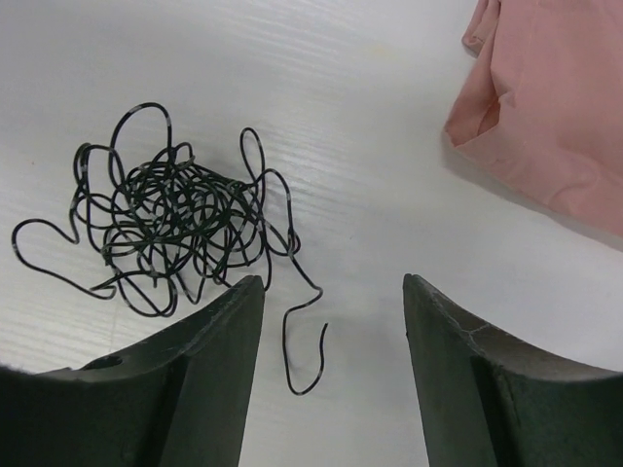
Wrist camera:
**Question:** Along the viewing direction, how far away is the point at column 61, row 89?
**Answer:** The point at column 61, row 89 sits about 19.7 centimeters away.

**Question:** What's the depth of the point at column 490, row 71 in this frame?
**Answer:** The point at column 490, row 71 sits about 18.6 centimeters away.

**Question:** Checking: how far is the point at column 501, row 185 from my camera right now?
**Answer:** Around 20.5 centimeters.

**Question:** Is the point at column 540, row 112 less than 40 centimeters out from the lens? Return a boolean.
**Answer:** True

**Question:** Does the gap between the lens and the point at column 230, row 252 exceed 30 centimeters? Return a boolean.
**Answer:** False

**Question:** What is the distance between the camera and the point at column 302, row 426?
**Answer:** Around 19.3 centimeters.

**Question:** How far into the scene is the point at column 531, row 122, counting from the camera?
**Answer:** It's 18.3 centimeters away.

